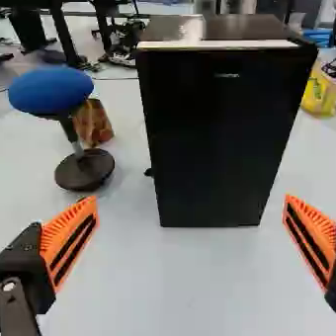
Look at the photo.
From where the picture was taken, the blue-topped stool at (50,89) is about 90.1 cm away.
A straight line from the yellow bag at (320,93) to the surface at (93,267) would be 175.1 cm long.
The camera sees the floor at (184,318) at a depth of 84.7 cm.
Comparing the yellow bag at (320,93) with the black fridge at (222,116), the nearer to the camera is the black fridge.
